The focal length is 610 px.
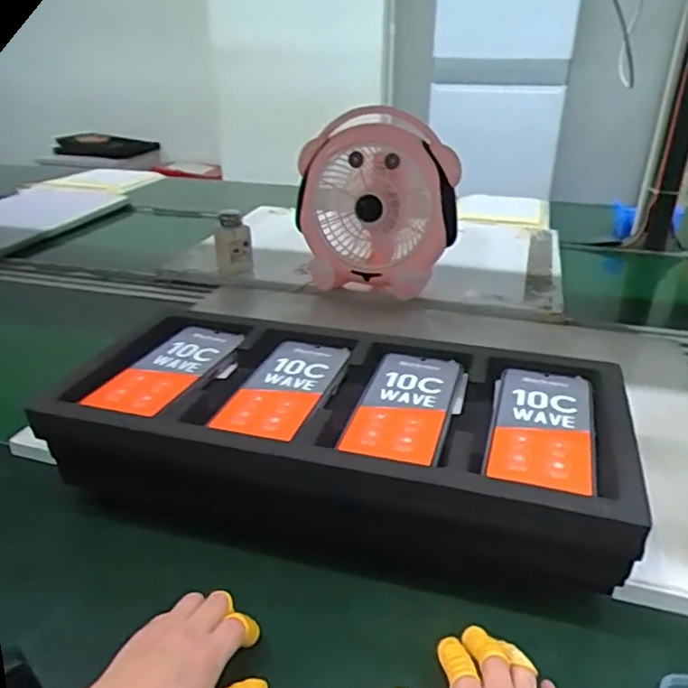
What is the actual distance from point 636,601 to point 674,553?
0.193 ft

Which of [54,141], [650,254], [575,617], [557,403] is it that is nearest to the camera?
[575,617]

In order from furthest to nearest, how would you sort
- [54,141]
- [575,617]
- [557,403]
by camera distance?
[54,141] > [557,403] > [575,617]

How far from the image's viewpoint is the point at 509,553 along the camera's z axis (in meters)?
0.437

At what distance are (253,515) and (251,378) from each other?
0.411ft

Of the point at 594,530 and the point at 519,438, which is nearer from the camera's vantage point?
the point at 594,530

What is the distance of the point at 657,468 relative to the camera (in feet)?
1.889

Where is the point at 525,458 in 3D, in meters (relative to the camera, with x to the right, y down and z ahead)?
(0.138, 0.087, 0.463)

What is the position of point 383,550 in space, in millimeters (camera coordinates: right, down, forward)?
(31, 163, 478)

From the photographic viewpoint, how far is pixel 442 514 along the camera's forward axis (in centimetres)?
43.0

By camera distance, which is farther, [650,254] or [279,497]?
[650,254]

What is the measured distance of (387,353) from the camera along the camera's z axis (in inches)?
23.58

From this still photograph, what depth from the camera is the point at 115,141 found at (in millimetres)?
2615

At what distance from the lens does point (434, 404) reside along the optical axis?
528mm

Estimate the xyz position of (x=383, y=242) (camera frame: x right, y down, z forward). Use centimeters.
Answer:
(6.3, -16.4, 97.8)

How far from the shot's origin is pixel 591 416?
505 mm

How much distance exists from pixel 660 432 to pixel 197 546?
47.2 centimetres

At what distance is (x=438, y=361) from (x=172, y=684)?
35.2 cm

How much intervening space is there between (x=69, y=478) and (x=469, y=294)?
659 millimetres

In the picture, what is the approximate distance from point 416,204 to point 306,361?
0.469 m

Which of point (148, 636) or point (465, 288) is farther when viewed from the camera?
point (465, 288)

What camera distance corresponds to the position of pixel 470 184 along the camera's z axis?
2.409m

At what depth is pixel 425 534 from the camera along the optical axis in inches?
17.73
